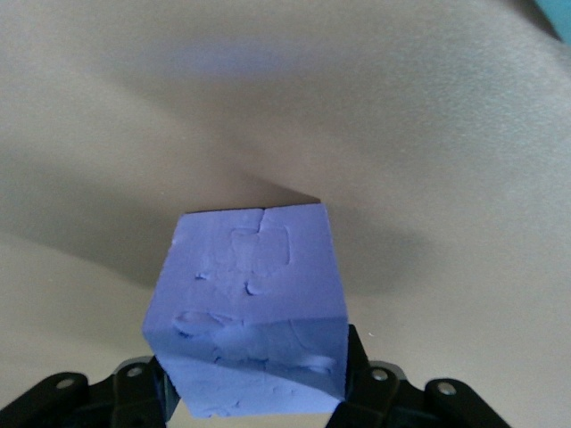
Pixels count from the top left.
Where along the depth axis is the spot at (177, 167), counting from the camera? 0.139 meters
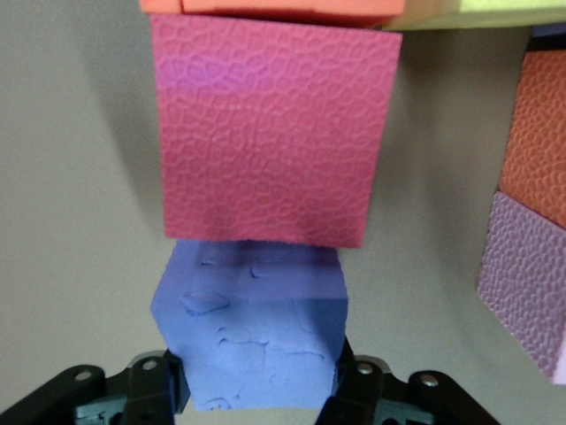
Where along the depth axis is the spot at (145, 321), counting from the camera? 0.187 meters
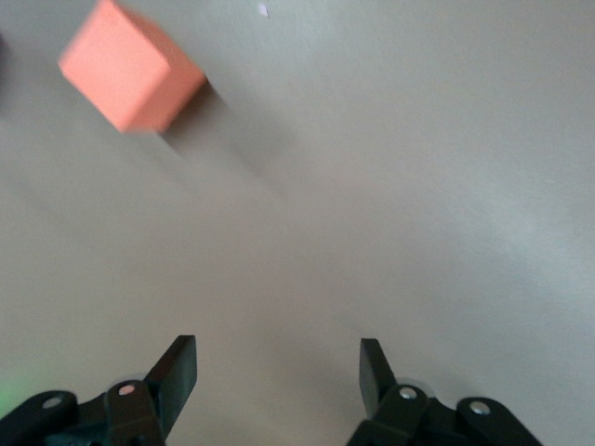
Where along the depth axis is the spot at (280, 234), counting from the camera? 0.323 meters
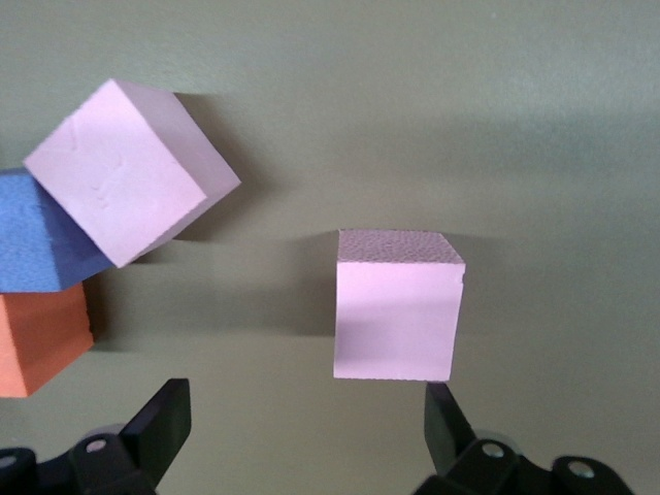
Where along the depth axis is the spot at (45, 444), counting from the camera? 0.303 meters
